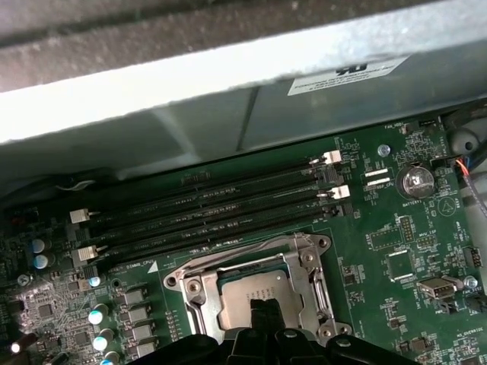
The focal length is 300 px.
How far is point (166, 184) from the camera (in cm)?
18.0
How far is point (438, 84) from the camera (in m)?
0.121
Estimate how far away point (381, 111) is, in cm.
15.9
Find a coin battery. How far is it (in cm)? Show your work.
Position in the image: (418, 182)
Opposite edges: (400, 182), (434, 182)
Size in pixels = 434 - 400 = 34 px
Real size ~ 2.1 cm
Depth = focal length * real size / size in pixels = 300 * 2.1 / 34 = 18.5 cm
